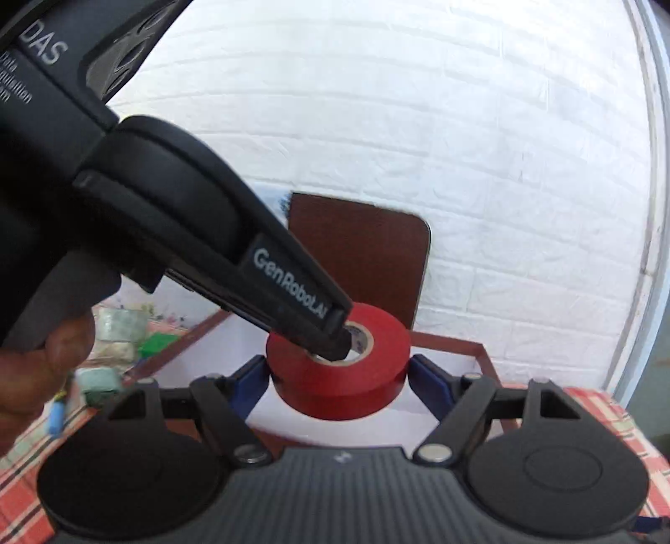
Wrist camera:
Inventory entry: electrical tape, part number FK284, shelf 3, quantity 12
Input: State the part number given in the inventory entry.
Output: FK284
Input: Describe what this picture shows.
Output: A black gripper holds a roll of red tape above a shallow white tray with a brown rim, with a hand at the left and a white brick-patterned wall behind.
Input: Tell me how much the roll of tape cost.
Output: The photo can't show what the tape cost.
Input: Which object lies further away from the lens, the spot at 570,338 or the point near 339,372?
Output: Depth comparison of the spot at 570,338 and the point near 339,372: the farther is the spot at 570,338.
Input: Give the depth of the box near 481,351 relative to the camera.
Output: The box near 481,351 lies at roughly 30.5cm from the camera.
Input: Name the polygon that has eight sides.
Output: An octagon
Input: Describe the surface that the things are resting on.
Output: They are on a red and white checked cloth.
